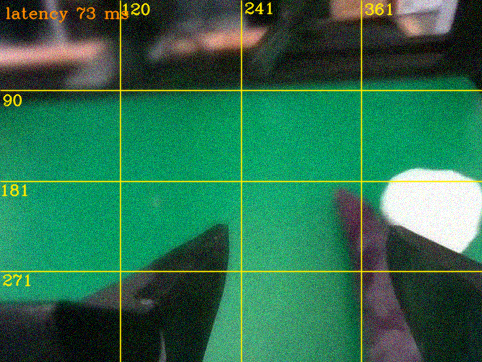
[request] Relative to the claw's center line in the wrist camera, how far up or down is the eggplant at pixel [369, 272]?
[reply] Down by 2 inches
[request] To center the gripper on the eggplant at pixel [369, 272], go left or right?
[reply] Right
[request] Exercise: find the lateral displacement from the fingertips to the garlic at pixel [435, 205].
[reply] Right by 3 inches
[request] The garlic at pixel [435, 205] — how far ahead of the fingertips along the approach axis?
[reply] 3 inches
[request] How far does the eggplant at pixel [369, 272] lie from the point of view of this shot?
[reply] 7 inches
